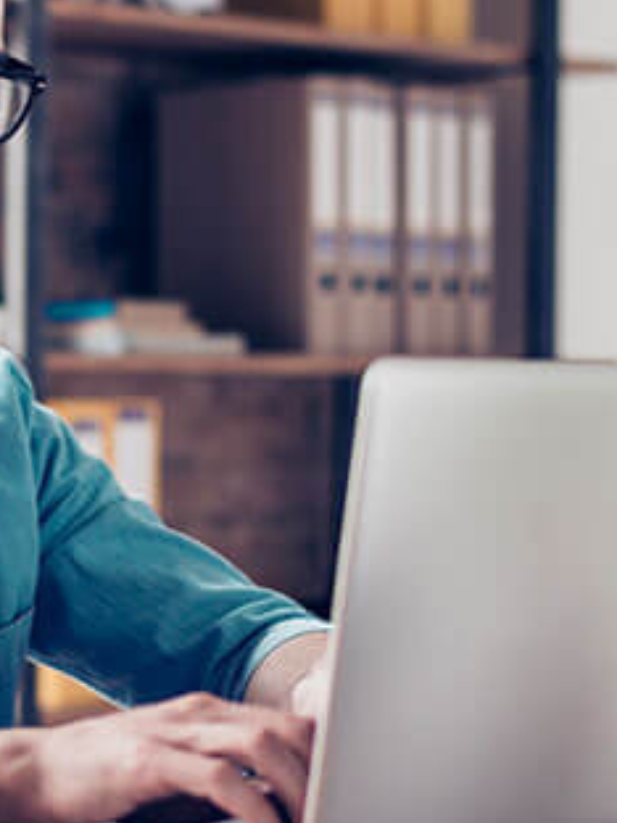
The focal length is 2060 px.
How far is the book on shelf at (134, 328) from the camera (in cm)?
298.2
